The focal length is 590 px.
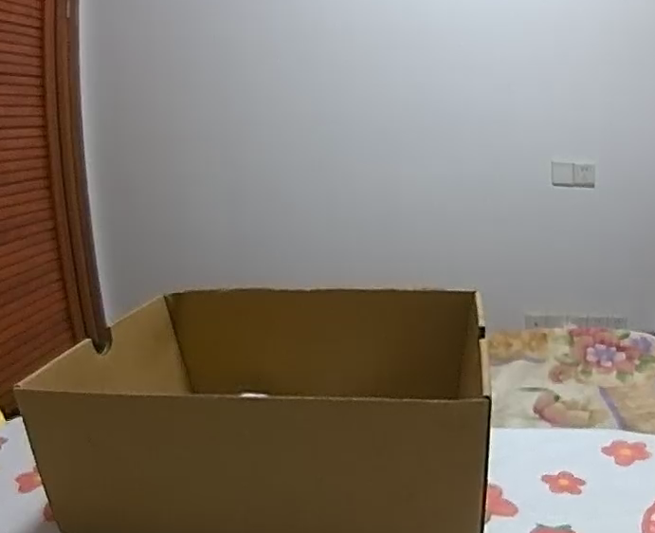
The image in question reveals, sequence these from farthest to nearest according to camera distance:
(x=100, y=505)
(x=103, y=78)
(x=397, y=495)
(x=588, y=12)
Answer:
(x=103, y=78) > (x=588, y=12) > (x=100, y=505) > (x=397, y=495)

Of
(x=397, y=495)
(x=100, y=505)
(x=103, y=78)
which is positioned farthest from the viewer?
(x=103, y=78)

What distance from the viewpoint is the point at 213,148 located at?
2251 mm

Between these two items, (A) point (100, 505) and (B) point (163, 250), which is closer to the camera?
(A) point (100, 505)

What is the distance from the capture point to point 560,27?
76.56 inches

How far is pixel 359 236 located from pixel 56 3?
1.386 m

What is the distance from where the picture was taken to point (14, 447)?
0.513 metres

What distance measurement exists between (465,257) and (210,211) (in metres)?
1.009

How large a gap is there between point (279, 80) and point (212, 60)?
0.285m

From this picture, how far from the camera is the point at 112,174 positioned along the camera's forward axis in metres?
2.341

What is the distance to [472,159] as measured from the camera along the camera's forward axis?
2.102 metres

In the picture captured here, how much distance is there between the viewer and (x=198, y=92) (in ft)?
7.262

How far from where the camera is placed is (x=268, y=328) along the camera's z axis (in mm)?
543

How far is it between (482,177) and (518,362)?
973 millimetres

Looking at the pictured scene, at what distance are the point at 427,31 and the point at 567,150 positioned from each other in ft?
2.215

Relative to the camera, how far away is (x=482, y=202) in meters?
2.128

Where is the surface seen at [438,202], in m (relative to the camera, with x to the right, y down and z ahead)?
(0.407, -0.246, 2.155)

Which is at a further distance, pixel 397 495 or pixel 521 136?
pixel 521 136

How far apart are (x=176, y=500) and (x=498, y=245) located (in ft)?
6.468

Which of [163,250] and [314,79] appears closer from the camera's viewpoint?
[314,79]

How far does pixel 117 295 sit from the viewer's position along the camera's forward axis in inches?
96.37

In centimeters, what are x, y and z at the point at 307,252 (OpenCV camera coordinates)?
(-7.7, -5.4, 227.4)

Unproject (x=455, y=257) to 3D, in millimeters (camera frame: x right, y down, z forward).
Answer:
(481, -41, 2185)
